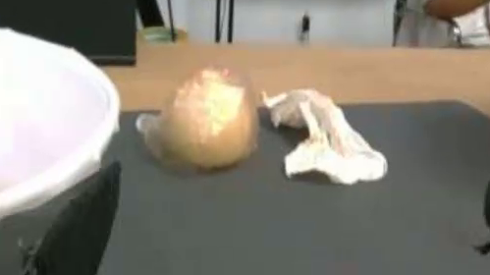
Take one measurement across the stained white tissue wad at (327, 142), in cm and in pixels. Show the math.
Actual size ≈ 8.6 cm
Edges: (318, 92), (334, 181)
Size in pixels = √((334 − 318)² + (181 − 92)²) = 90 px
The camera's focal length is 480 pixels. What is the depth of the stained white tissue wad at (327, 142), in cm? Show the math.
Depth = focal length × actual size / size in pixels = 480 × 8.6 / 90 = 45.9 cm
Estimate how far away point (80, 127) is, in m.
0.261
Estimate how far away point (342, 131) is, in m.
0.454
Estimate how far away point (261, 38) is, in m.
3.266
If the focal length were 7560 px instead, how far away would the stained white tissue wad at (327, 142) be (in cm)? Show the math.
Depth = focal length × actual size / size in pixels = 7560 × 8.6 / 90 = 722.4 cm
